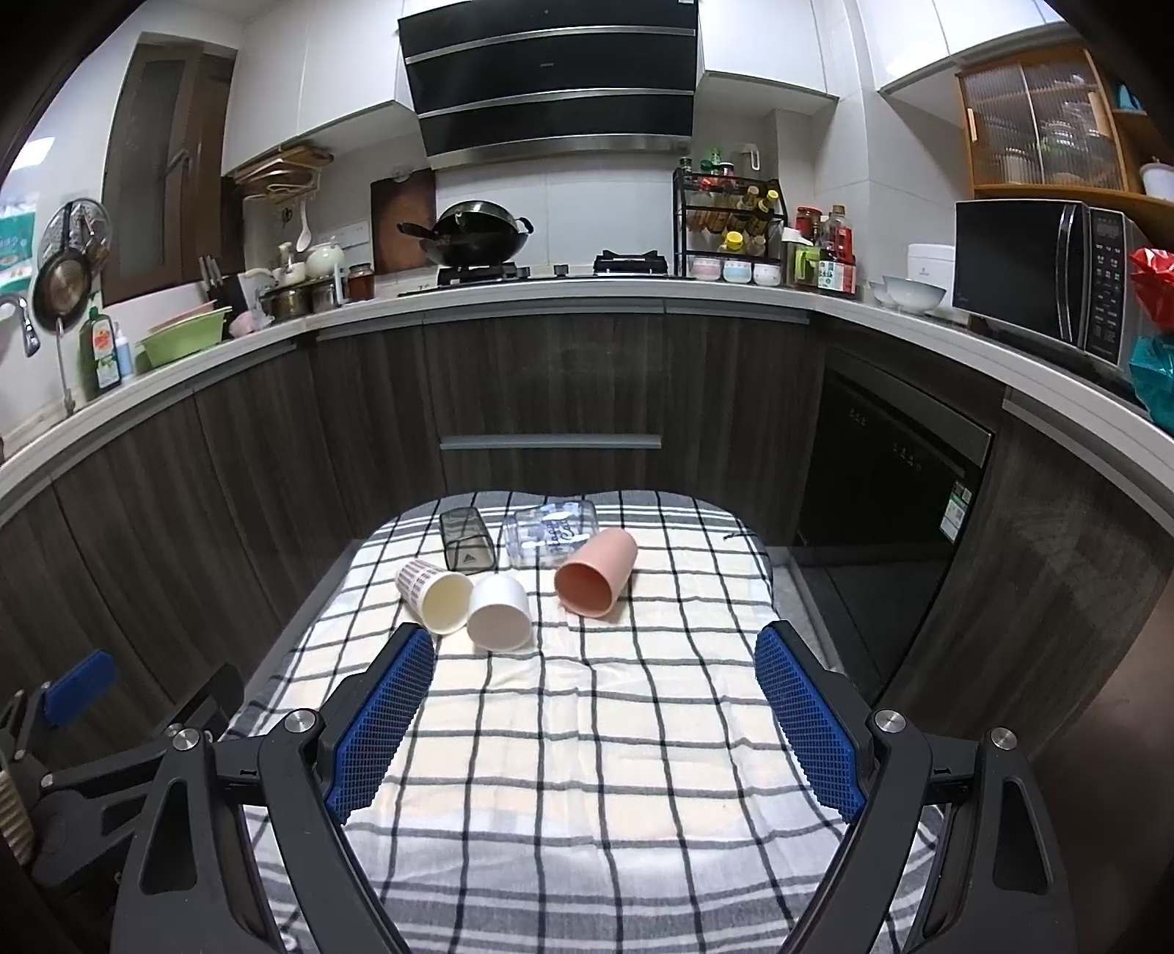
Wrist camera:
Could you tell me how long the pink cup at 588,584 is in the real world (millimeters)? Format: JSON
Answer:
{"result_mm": 117}
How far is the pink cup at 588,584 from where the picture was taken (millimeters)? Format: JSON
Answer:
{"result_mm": 528}
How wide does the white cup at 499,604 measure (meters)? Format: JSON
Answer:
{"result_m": 0.061}
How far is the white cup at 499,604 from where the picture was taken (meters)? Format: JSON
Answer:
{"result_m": 0.436}
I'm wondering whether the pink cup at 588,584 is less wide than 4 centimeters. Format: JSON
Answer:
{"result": false}
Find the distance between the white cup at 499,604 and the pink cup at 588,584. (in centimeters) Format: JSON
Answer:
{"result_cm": 12.7}
